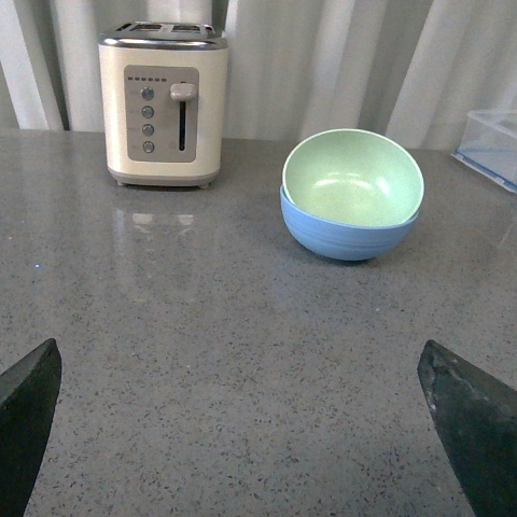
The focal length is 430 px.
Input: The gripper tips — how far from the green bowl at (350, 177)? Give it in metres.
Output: 0.420 m
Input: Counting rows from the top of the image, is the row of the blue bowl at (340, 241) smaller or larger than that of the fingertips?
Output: smaller
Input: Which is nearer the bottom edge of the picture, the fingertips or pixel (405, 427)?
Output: pixel (405, 427)
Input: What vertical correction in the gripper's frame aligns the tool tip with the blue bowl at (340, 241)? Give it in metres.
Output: down 0.108 m
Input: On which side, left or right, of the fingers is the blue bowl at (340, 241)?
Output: right
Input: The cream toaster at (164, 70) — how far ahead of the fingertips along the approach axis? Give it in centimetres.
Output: 44.1 cm
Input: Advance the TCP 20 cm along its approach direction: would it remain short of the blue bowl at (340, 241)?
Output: yes
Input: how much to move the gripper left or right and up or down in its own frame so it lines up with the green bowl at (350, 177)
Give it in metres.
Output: right 0.162 m, then down 0.083 m
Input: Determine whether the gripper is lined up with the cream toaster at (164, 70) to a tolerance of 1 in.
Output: no
